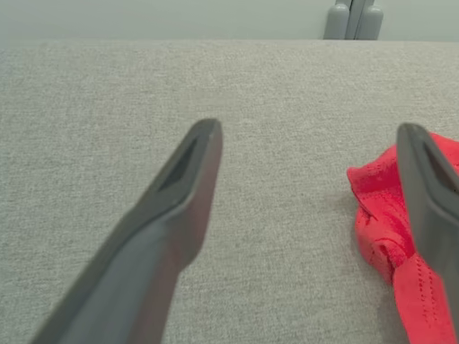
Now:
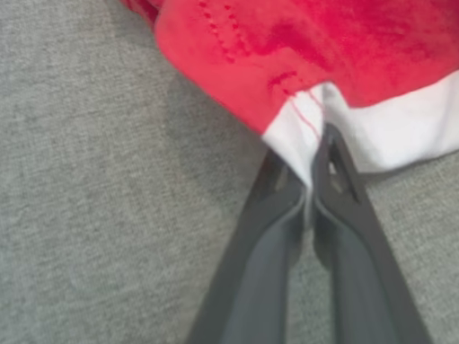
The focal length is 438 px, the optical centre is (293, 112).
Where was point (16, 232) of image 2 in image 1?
out of view
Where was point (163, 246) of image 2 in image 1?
out of view
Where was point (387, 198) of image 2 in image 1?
out of view
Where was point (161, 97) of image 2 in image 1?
[391, 325]
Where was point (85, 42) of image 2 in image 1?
[347, 283]
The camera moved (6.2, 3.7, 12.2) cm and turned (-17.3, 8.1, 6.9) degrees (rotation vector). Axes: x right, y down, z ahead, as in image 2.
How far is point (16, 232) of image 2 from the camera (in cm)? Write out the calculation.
In image 1: out of view, so can't triangulate
Estimated depth: about 9.9 cm
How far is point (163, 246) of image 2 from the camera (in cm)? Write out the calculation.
In image 1: out of view, so can't triangulate
Estimated depth: about 10.4 cm
